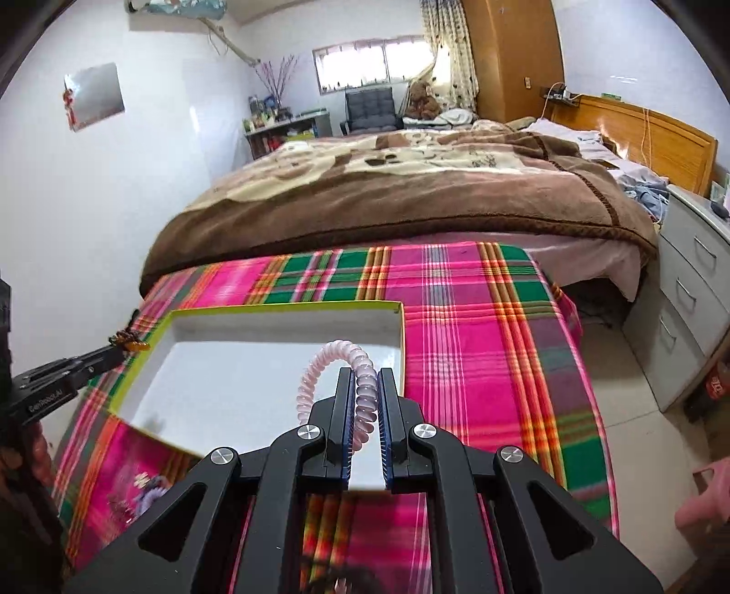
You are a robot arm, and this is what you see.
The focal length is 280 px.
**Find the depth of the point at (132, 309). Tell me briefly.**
I'd estimate 118.9 centimeters.

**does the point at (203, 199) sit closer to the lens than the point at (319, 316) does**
No

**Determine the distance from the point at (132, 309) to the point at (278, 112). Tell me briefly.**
221.9 centimeters

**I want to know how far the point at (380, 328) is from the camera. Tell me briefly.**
That's 24.9 centimeters.

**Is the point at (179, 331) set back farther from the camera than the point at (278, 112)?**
No

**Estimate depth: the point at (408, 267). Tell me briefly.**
Close to 32.6 centimeters.

